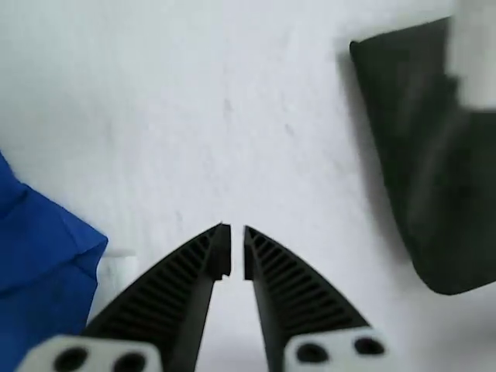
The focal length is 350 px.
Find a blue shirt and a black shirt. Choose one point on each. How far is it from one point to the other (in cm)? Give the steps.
Blue shirt: pixel (39, 264), depth ≈ 21.7 cm
Black shirt: pixel (422, 155), depth ≈ 21.4 cm
Difference across the image ≈ 24.5 cm
Depth difference = 21.7 - 21.4 = 0.3 cm
Distance = √(difference across the image² + depth difference²) = √(24.5² + 0.3²) = 24.5 cm
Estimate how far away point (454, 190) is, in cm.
21.7
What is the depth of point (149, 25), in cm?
21.0
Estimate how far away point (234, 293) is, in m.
0.25
